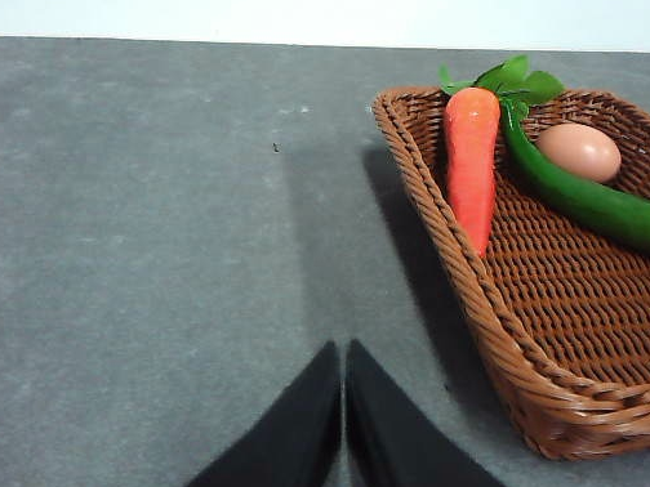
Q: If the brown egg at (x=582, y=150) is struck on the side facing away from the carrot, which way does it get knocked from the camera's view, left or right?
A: left
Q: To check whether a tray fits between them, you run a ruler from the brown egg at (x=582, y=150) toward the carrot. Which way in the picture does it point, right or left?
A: left
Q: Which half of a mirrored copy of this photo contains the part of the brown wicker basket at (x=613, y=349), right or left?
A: left
